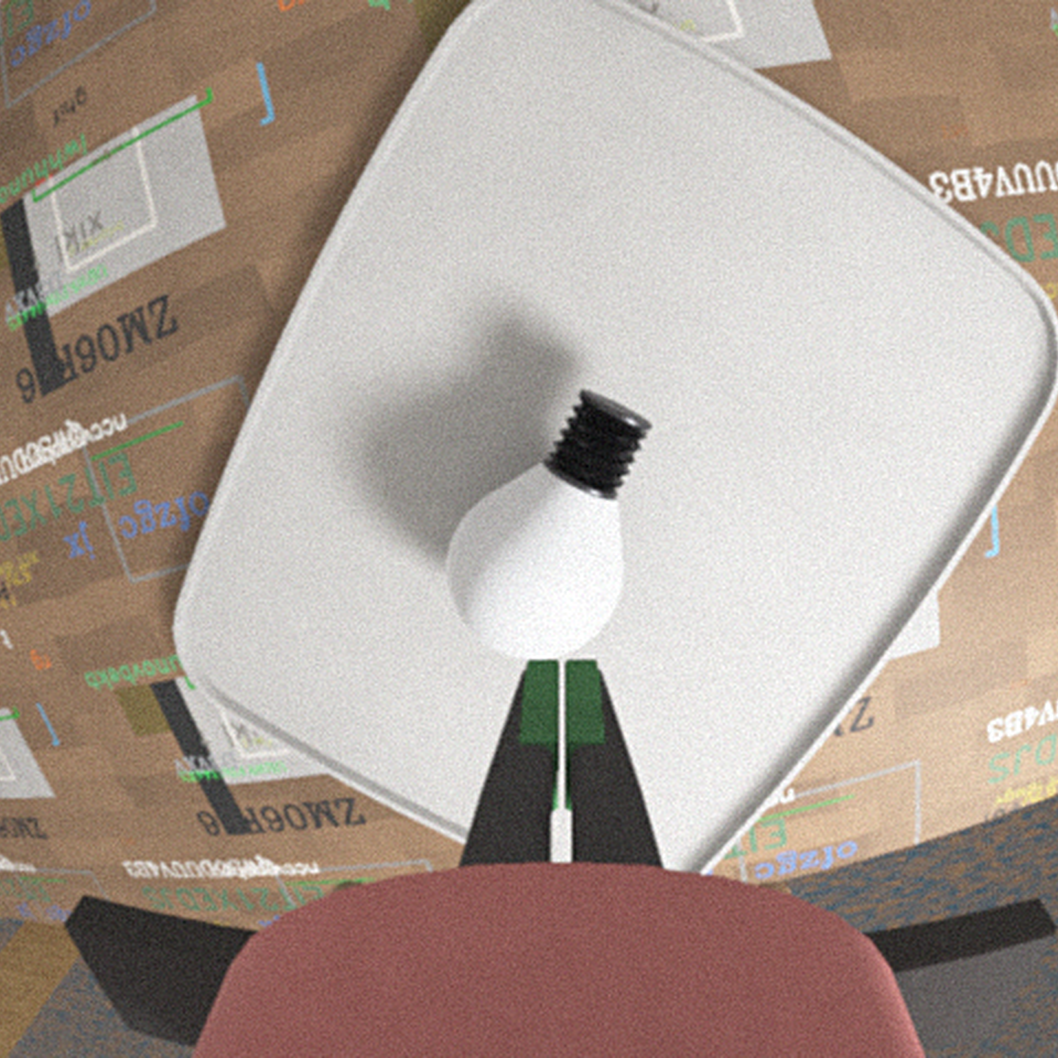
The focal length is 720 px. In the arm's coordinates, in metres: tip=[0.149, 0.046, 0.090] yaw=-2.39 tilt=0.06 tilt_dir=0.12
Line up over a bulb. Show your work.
Bulb: at (549, 541)
Where the gripper would land: (576, 546)
Error right in the image ≈ -0.008 m
Error up in the image ≈ 0.002 m
Image right, in the arm's axes = (cos(yaw), sin(yaw)) = (cos(-2.39), sin(-2.39)) = (-0.731, -0.683)
Image up, in the arm's axes = (-sin(yaw), cos(yaw)) = (0.683, -0.731)
Move = error right * image right + error up * image up = -0.008 * (-0.731, -0.683) + 0.002 * (0.683, -0.731) = (0.007, 0.004) m
Target = tip + move = (0.149, 0.046) + (0.007, 0.004) = (0.156, 0.050) m
Distance to move = sqrt(0.007^2 + 0.004^2) = 0.008 m
Lined up before the move (within 0.02 m)? 0.008 < 0.02, so yes
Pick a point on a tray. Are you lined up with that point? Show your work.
Tray: at (660, 294)
Where the gripper would land: (576, 546)
Error right in the image ≈ 0.027 m
Error up in the image ≈ 0.074 m
Image right, in the arm's axes = (cos(yaw), sin(yaw)) = (cos(-2.39), sin(-2.39)) = (-0.731, -0.683)
Image up, in the arm's axes = (-sin(yaw), cos(yaw)) = (0.683, -0.731)
Move = error right * image right + error up * image up = 0.027 * (-0.731, -0.683) + 0.074 * (0.683, -0.731) = (0.031, -0.073) m
Target = tip + move = (0.149, 0.046) + (0.031, -0.073) = (0.180, -0.027) m
Distance to move = sqrt(0.031^2 + (-0.073)^2) = 0.079 m
Lined up (within 0.02 m)? 0.079 >= 0.02, so no
